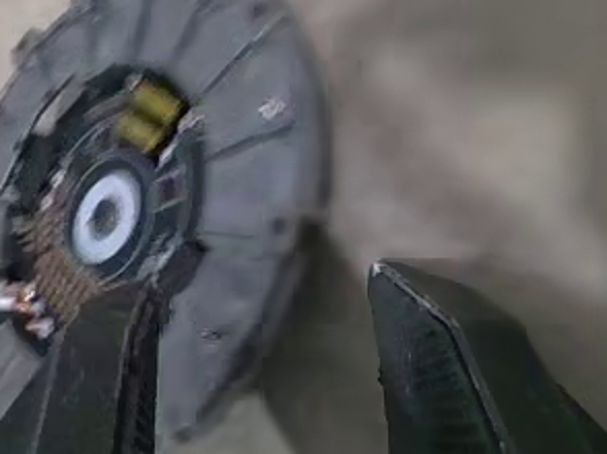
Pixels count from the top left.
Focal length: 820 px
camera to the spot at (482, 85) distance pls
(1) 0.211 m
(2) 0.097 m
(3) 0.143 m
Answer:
2
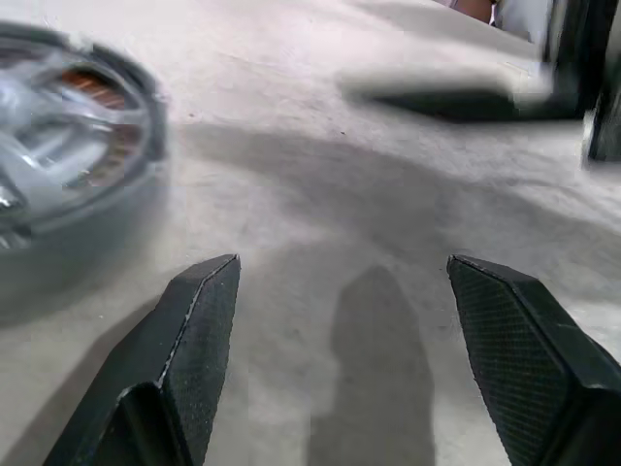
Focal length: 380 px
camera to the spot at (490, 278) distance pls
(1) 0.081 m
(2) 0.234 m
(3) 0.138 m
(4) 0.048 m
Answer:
1
